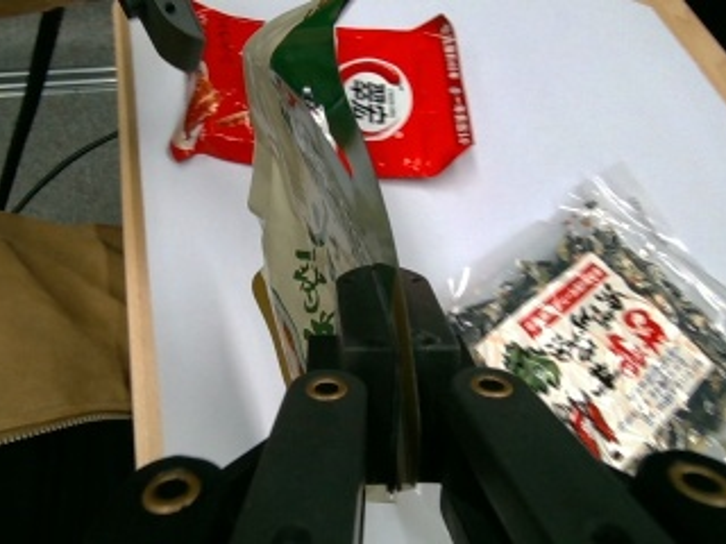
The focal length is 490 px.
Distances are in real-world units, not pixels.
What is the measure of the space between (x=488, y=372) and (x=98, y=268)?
0.347 meters

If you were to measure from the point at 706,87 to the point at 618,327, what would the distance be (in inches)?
11.90

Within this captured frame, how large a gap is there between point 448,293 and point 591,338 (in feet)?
0.291

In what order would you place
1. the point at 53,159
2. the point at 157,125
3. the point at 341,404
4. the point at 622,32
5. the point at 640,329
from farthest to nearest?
the point at 53,159, the point at 622,32, the point at 157,125, the point at 640,329, the point at 341,404

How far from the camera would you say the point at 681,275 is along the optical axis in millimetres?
346

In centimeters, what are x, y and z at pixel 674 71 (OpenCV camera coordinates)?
(28.9, -18.7, 47.3)

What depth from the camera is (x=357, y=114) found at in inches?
15.01

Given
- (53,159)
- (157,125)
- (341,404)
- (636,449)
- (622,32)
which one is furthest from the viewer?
(53,159)

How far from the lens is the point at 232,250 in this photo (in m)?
0.312

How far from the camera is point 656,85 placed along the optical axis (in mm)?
459

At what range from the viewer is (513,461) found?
5.7cm

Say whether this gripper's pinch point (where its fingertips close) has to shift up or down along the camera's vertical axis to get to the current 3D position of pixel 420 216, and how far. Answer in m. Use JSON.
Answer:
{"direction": "up", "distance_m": 0.045}

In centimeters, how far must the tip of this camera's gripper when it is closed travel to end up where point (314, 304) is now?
3.1

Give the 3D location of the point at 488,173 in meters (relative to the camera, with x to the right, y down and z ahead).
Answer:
(0.094, -0.074, 0.377)

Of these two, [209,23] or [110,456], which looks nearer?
[110,456]

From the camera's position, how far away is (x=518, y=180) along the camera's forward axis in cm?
37.9

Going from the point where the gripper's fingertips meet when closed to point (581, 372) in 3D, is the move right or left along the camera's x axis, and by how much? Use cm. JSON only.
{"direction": "right", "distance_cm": 12.5}

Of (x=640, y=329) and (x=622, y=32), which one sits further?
(x=622, y=32)

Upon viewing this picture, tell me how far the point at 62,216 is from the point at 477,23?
0.954 meters

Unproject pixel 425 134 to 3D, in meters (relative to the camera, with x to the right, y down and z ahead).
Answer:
(0.046, -0.102, 0.370)

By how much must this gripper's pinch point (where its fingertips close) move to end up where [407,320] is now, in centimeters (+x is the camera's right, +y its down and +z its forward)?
(0.5, 0.2, -2.6)

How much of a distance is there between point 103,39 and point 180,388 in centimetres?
130.7

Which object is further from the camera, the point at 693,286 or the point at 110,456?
the point at 693,286

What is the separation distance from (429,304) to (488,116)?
0.351 m

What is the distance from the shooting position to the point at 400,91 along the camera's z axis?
0.391 metres

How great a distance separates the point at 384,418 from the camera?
7.8 centimetres

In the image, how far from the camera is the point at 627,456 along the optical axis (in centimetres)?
27.9
